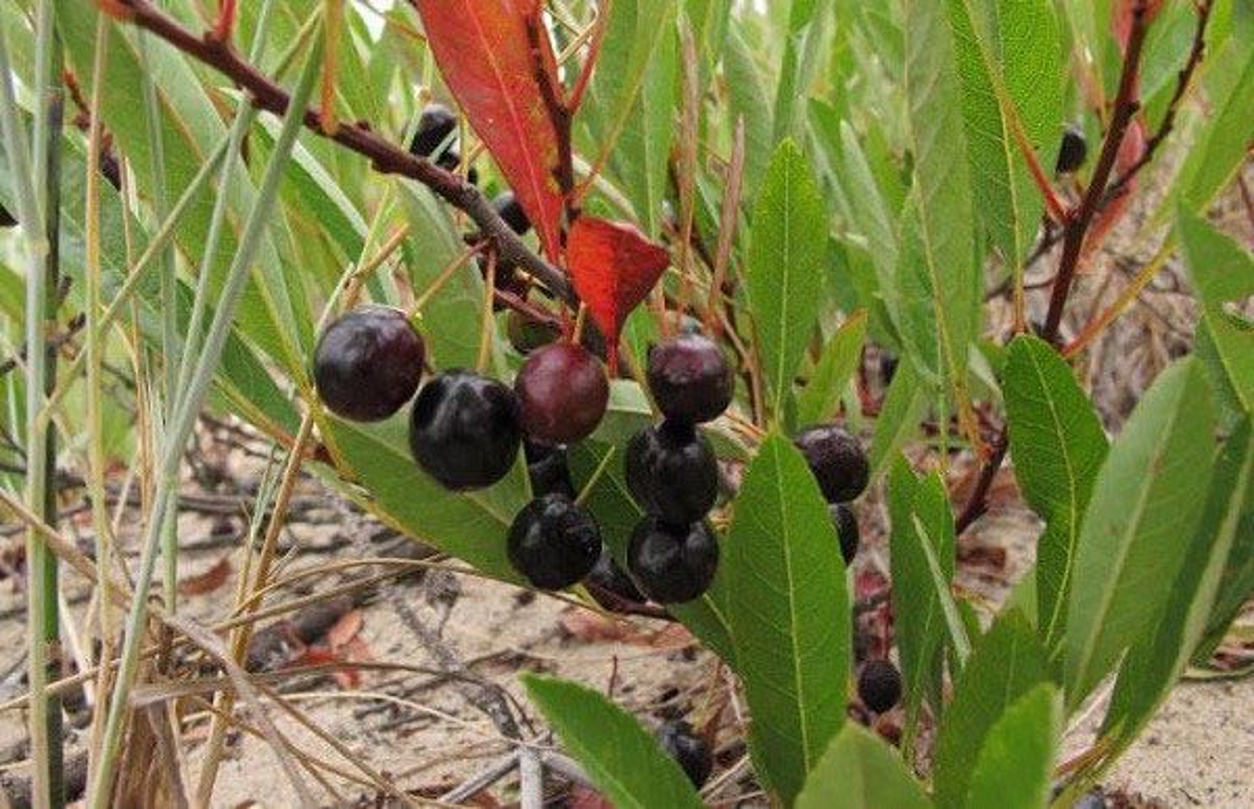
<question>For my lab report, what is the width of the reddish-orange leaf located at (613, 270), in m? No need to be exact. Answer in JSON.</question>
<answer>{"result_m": 0.01}</answer>
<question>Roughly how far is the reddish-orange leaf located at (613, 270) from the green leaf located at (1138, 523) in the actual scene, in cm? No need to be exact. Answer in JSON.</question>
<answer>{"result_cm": 7}</answer>
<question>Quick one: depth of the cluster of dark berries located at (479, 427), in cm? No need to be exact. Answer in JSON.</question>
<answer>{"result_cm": 23}</answer>
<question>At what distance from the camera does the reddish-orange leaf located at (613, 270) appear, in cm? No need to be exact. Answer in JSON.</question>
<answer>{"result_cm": 23}</answer>
